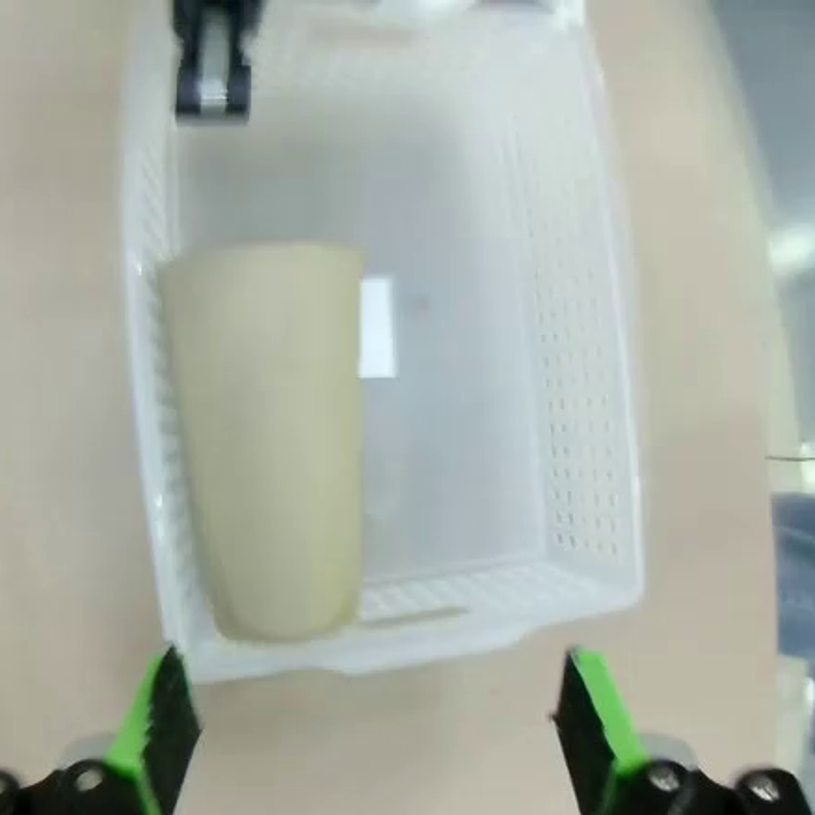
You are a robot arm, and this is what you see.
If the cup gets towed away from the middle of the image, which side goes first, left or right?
Left.
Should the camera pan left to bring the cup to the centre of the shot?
Yes.
